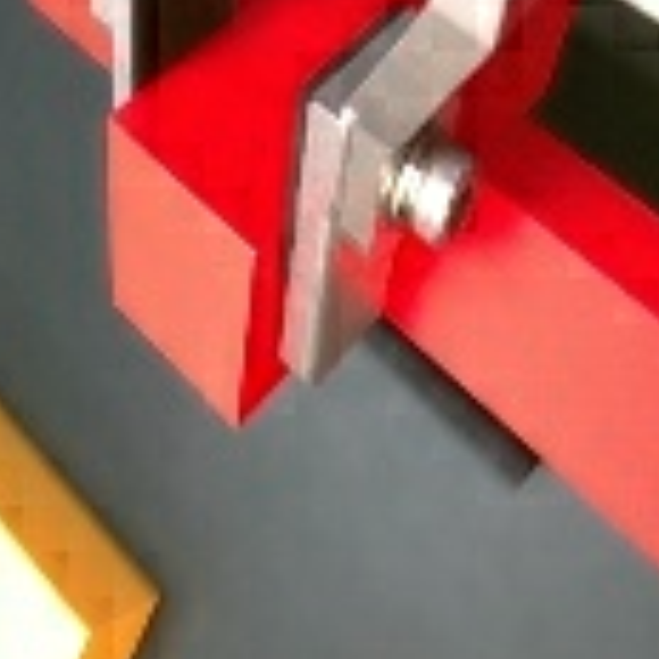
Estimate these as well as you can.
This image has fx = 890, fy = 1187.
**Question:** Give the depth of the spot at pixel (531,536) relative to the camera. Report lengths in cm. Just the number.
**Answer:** 30.8

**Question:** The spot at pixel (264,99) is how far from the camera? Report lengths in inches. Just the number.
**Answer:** 6.0

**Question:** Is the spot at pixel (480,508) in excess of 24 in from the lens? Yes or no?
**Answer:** no

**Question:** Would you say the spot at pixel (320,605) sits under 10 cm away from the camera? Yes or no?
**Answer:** no

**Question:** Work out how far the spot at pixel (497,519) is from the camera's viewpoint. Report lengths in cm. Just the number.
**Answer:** 31.2

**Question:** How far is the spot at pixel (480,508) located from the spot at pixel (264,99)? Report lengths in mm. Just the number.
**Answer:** 187

